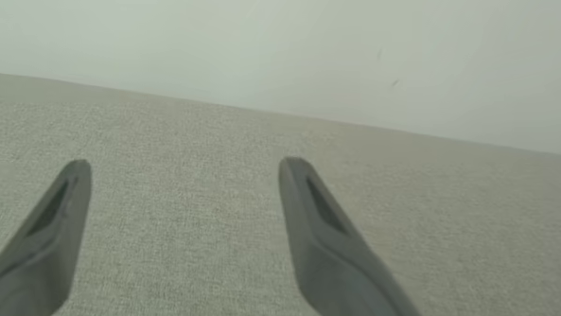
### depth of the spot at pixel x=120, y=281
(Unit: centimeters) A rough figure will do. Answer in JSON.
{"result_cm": 22}

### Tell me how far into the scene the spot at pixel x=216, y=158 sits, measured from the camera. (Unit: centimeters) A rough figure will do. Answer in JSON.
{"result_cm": 35}

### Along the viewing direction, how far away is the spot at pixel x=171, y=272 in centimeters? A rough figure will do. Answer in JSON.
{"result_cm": 24}

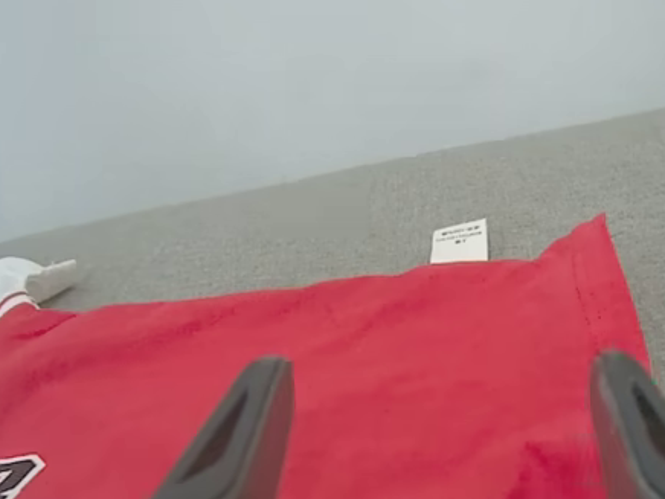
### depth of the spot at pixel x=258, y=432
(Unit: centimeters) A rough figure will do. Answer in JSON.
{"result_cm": 10}

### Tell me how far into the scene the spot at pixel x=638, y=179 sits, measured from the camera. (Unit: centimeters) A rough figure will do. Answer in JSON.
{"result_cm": 37}

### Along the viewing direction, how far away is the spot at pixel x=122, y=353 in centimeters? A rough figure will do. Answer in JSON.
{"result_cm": 32}

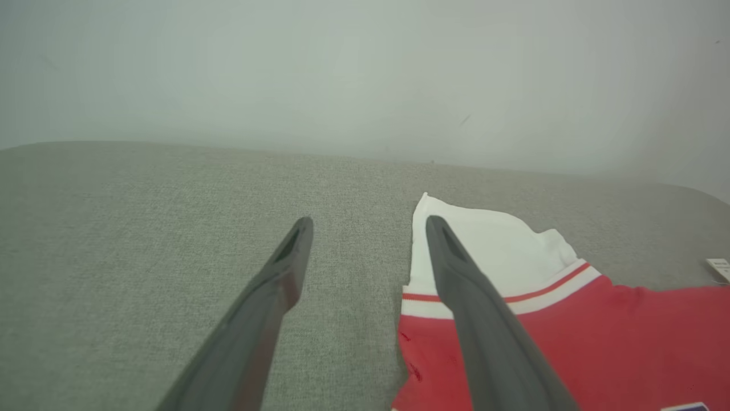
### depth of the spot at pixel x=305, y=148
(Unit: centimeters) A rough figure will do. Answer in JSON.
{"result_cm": 46}

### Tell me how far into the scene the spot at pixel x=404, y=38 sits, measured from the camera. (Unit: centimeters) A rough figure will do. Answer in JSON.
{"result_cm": 36}

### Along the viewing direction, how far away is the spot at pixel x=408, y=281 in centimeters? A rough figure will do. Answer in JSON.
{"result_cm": 20}

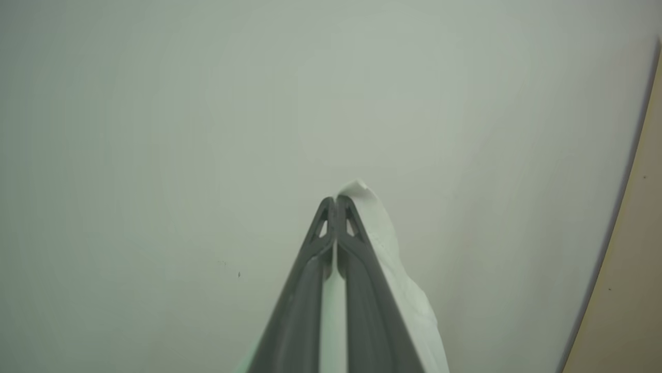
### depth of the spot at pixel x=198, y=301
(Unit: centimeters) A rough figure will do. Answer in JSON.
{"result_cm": 41}

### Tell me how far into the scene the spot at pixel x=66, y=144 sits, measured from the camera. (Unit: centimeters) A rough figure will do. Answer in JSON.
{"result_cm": 32}

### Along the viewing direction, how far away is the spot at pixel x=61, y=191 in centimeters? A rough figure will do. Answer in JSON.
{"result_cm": 32}

